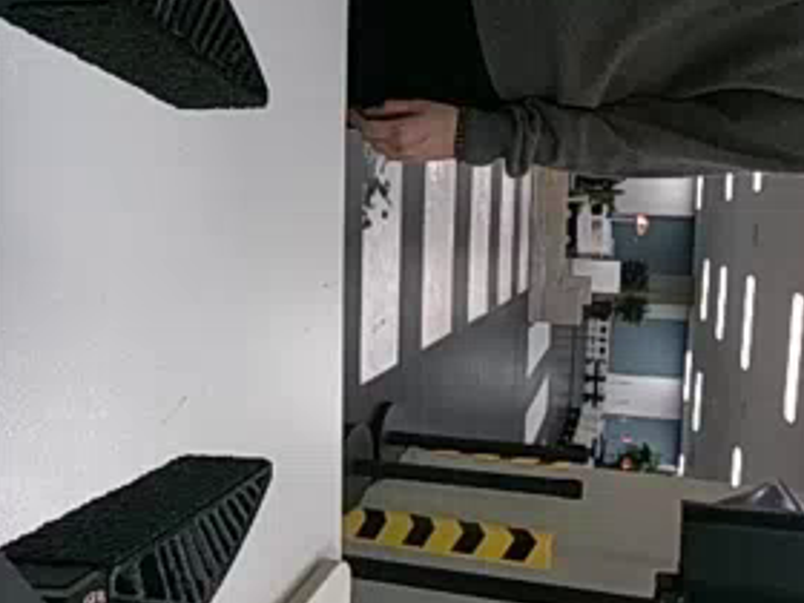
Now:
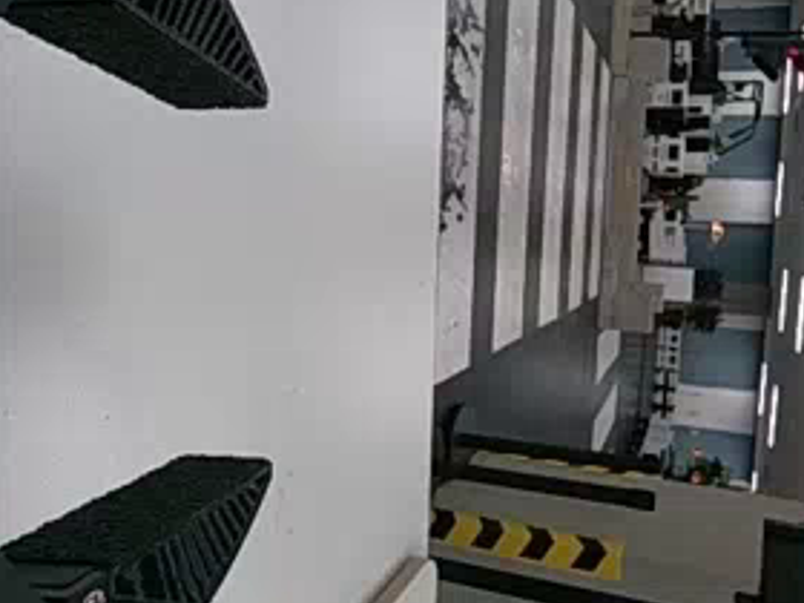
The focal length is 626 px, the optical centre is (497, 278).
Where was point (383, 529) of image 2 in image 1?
[291, 534]
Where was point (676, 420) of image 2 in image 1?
[606, 409]
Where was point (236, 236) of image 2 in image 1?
[115, 243]
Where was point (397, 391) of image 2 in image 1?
[303, 394]
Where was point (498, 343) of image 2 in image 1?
[427, 339]
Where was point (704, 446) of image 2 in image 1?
[633, 433]
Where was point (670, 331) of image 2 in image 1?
[599, 322]
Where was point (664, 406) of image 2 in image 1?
[595, 395]
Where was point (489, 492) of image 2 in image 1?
[421, 489]
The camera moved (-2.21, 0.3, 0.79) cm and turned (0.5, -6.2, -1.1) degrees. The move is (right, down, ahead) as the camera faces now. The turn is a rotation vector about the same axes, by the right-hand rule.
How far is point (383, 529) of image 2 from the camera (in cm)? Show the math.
Match in image 1: (291, 534)
Lens distortion: small
Corrected for the turn = (291, 534) rotated by (-0.5, 6.2, 1.1) degrees = (358, 530)
Disparity in x = 358 - 383 = -25 px
Pixels from centre = 358 - 497 = -139 px
Depth = (focal length × move right - pixels from centre × move ahead) / disparity = (626 × (-2.21) - (-139) × 0.79) / (-25) = (-1383.46 - (-109.81)) / (-25) = -1273.65 / (-25) = 50.9 cm
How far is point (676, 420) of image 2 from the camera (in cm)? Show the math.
Match in image 1: (606, 409)
Lens distortion: small
Corrected for the turn = (606, 409) rotated by (-0.5, 6.2, 1.1) degrees = (675, 421)
Disparity in x = 675 - 676 = -1 px, too small to triangulate
Depth ≈ 1276.6 cm
